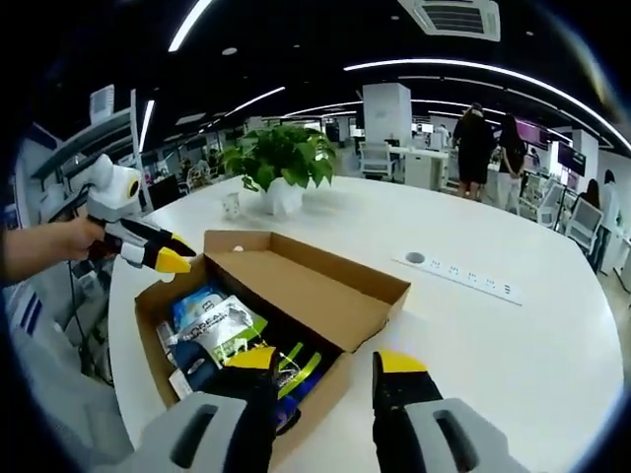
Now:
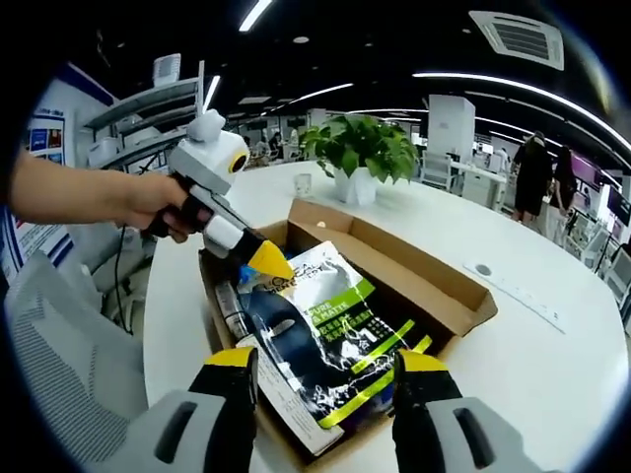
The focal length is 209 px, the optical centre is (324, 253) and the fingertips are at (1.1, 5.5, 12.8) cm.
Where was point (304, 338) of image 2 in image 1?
[212, 370]
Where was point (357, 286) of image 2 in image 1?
[253, 324]
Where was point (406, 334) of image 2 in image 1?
[296, 356]
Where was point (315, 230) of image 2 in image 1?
[232, 256]
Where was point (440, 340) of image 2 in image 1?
[330, 356]
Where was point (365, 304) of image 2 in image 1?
[260, 336]
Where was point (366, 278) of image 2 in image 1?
[261, 314]
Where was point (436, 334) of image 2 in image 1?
[325, 351]
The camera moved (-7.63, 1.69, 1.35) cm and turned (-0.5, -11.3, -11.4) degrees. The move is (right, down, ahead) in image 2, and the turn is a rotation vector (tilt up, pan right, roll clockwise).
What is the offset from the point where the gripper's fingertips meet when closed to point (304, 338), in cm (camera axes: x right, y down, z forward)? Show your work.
Match in image 1: (212, 370)
Lens distortion: too large to triangulate
Depth ≈ 16.5 cm
Right of the camera ≈ -1.7 cm
Down from the camera ≈ 7.2 cm
From the fingertips = (right, down, depth) - fingertips = (-1.7, 7.2, 16.5) - (1.1, 5.5, 12.8) = (-2.8, 1.7, 3.7) cm
Between the fingers? no
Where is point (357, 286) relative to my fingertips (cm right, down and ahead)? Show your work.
Match in image 1: (253, 324)
Lens distortion: too large to triangulate
Depth ≈ 20.2 cm
Right of the camera ≈ 3.3 cm
Down from the camera ≈ 3.3 cm
From the fingertips = (right, down, depth) - fingertips = (3.3, 3.3, 20.2) - (1.1, 5.5, 12.8) = (2.2, -2.2, 7.4) cm
Between the fingers? no
